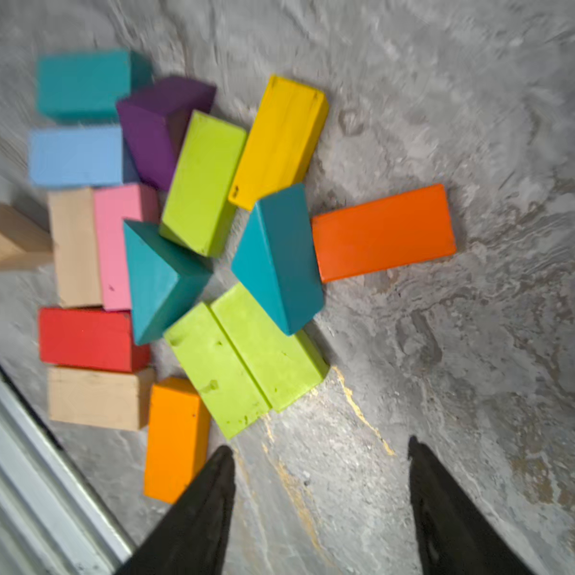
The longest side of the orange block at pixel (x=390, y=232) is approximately 0.06 m.
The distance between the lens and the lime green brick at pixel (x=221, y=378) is 0.16 m.
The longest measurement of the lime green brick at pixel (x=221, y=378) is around 0.06 m.
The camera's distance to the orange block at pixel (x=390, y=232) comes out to 0.14 m.
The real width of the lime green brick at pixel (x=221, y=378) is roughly 0.03 m.
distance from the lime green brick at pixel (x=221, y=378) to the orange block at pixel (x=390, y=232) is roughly 0.10 m
